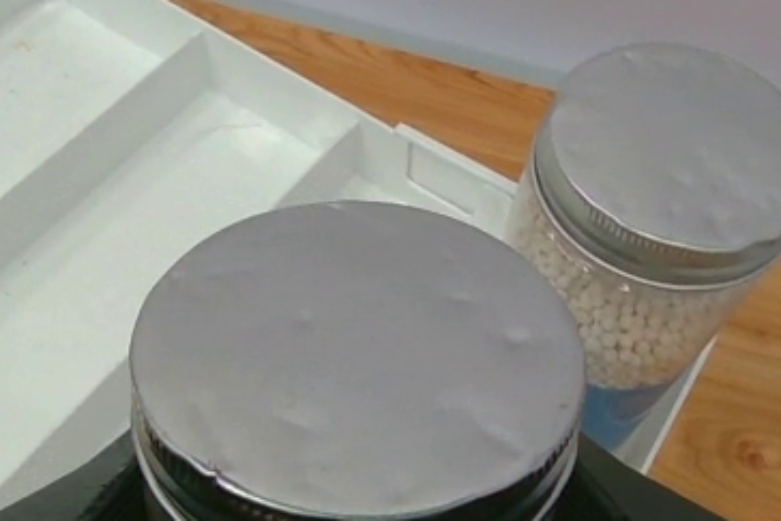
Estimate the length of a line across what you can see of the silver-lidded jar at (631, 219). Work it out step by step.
True span ≈ 5.5 cm
Endpoints: (536, 139), (735, 306)
Span in the image = √((735 - 536)² + (306 - 139)²) = 260 px
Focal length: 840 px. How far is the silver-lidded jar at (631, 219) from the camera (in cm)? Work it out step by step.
Depth = focal length · true span / span in the image = 840 · 5.5 / 260 = 17.8 cm
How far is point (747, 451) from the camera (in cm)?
30.0
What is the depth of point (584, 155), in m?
0.166
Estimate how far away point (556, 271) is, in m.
0.182
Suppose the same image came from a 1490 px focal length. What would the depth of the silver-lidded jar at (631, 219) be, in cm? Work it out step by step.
Depth = focal length · true span / span in the image = 1490 · 5.5 / 260 = 31.5 cm
